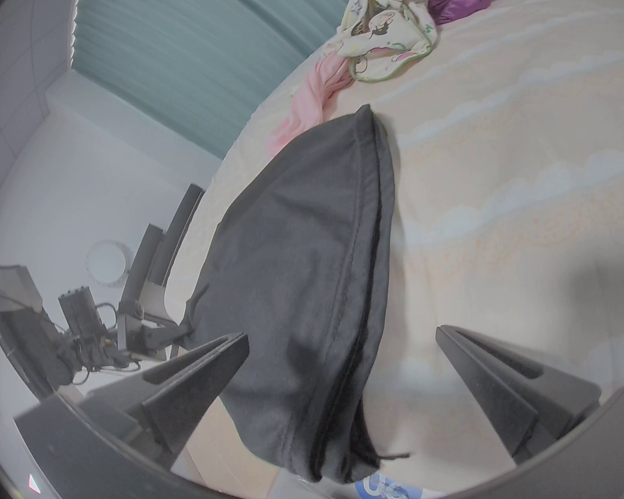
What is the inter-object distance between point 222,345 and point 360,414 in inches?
2.81

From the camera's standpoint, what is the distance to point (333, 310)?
0.105 meters

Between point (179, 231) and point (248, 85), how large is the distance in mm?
1613

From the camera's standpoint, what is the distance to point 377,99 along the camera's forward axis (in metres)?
0.171

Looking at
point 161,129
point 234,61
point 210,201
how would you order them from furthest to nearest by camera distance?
point 161,129 → point 234,61 → point 210,201

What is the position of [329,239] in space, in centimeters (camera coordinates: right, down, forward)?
(1.1, -0.6, 12.9)

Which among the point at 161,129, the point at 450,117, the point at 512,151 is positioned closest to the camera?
the point at 512,151

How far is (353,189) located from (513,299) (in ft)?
0.351

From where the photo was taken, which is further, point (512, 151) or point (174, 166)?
point (174, 166)

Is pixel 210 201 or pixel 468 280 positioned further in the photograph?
pixel 210 201

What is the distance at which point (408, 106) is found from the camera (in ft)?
0.439

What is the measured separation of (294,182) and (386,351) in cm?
14.4

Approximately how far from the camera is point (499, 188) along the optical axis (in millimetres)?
69

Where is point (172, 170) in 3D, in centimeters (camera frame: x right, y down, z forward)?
(-161.8, -86.1, 201.6)

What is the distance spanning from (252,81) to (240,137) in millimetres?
891

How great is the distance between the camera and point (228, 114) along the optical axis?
5.709ft

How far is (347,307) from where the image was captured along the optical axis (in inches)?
3.95

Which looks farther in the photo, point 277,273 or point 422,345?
point 277,273

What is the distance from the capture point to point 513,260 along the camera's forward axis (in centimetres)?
5.8

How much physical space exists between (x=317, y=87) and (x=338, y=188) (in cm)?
20.1

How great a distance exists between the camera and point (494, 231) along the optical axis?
2.63 inches

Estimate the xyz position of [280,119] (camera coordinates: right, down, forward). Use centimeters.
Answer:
(-8.6, -32.0, 45.1)

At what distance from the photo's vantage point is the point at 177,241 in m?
2.016
